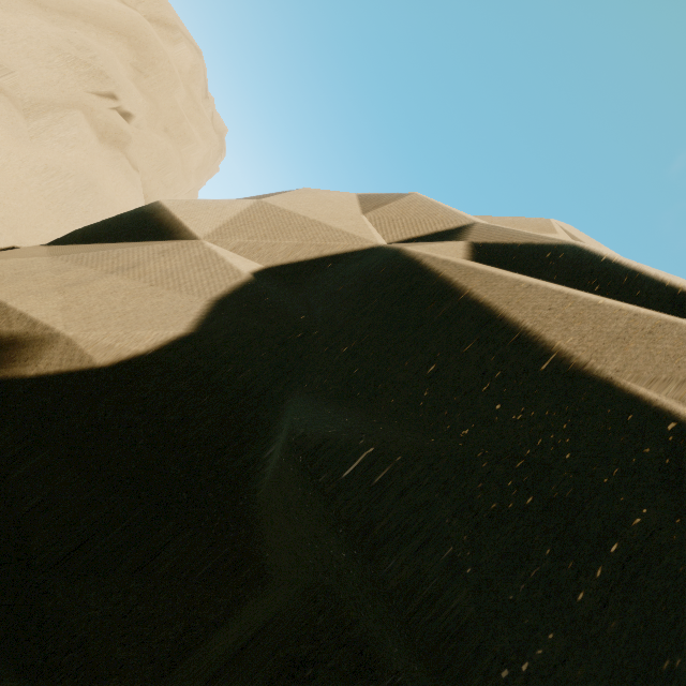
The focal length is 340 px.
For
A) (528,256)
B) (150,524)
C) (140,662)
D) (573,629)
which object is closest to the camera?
(573,629)

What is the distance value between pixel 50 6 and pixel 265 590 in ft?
27.9

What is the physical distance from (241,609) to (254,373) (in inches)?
40.4

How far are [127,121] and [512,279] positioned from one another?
760 cm

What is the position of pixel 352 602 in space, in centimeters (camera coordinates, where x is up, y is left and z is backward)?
(-82, -3, -109)

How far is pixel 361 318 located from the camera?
179cm

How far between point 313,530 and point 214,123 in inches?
412

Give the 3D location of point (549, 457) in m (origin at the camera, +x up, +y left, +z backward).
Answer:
(-0.35, -0.63, -1.04)

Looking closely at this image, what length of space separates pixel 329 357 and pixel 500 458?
90 cm

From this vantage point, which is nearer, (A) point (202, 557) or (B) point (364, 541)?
(B) point (364, 541)

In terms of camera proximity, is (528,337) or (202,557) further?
(202,557)

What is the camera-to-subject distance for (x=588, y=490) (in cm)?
97

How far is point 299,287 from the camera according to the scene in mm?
2361

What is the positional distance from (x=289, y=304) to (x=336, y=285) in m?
0.34

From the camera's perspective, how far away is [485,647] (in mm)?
848

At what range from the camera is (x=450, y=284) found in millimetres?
1644

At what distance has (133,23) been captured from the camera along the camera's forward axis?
6.11 meters

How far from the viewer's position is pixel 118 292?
7.09 feet

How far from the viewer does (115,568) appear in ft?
5.32

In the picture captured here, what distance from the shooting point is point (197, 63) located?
749cm

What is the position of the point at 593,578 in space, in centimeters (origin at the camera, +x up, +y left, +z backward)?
(-58, -62, -85)

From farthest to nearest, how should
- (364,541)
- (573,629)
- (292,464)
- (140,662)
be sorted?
(140,662) → (292,464) → (364,541) → (573,629)

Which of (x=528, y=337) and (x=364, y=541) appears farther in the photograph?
(x=528, y=337)
